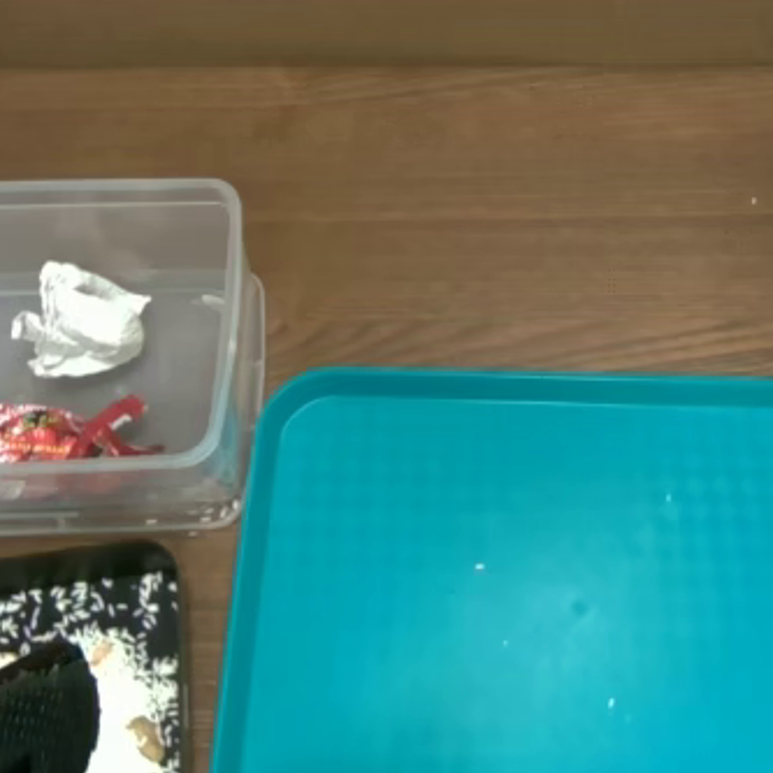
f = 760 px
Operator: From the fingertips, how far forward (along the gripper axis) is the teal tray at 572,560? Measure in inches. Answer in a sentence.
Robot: Measured along the approach axis, the fingertips are short of the teal tray at 572,560 by 12.1 in.
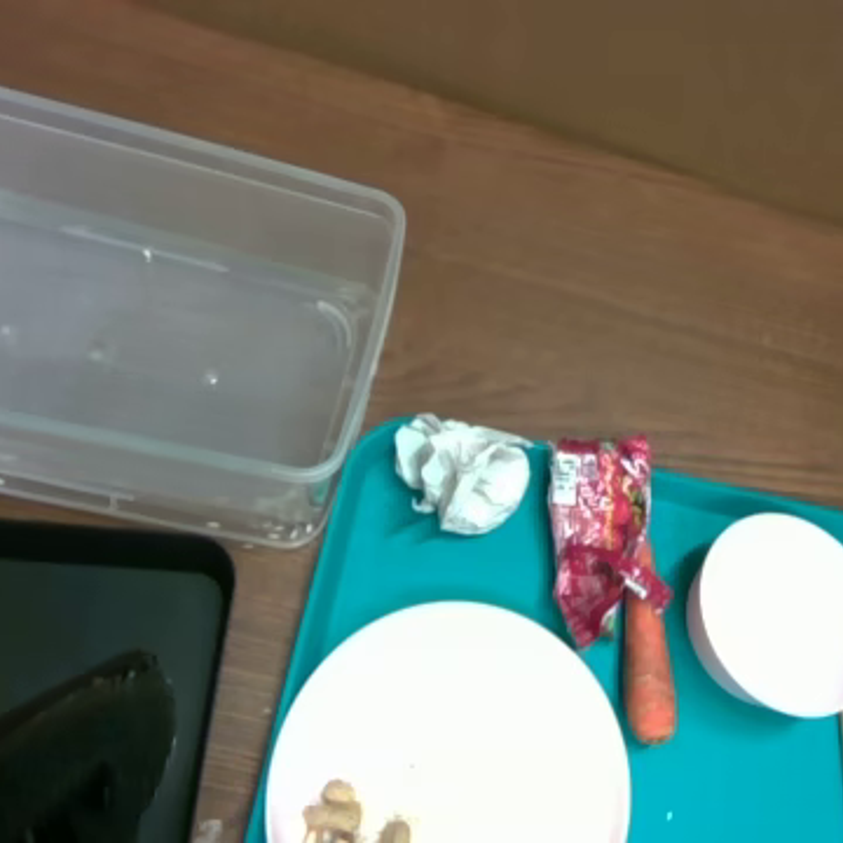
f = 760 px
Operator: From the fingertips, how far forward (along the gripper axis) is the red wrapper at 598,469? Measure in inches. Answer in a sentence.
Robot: Measured along the approach axis, the fingertips are short of the red wrapper at 598,469 by 13.6 in.
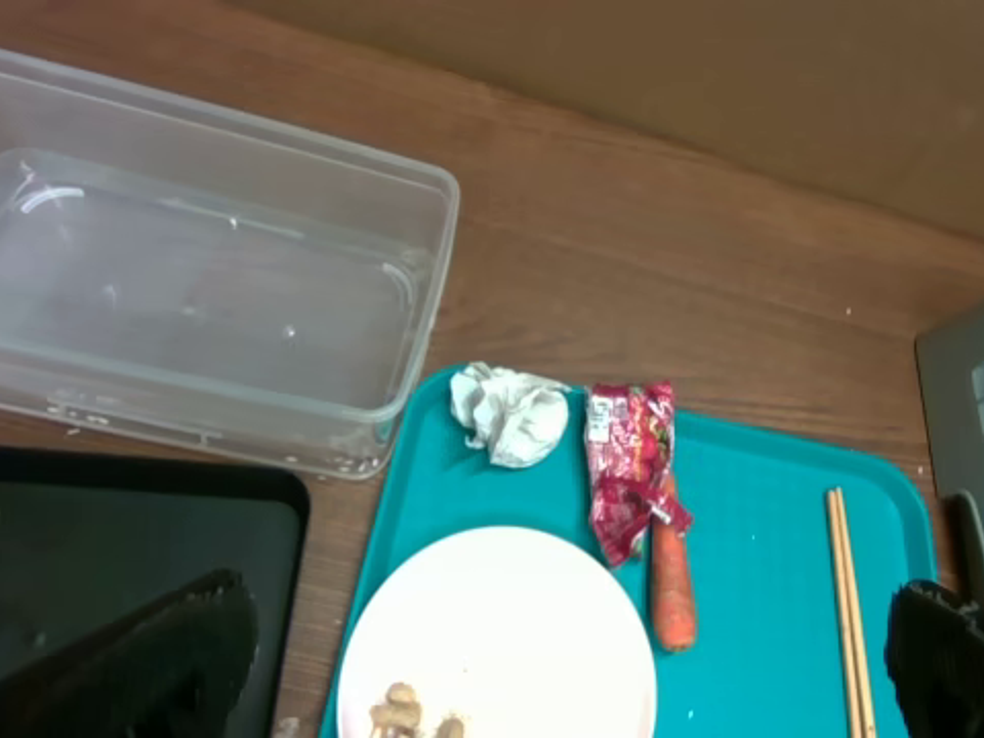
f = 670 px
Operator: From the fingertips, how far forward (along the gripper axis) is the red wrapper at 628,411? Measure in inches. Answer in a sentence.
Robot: Measured along the approach axis, the fingertips are short of the red wrapper at 628,411 by 13.6 in.
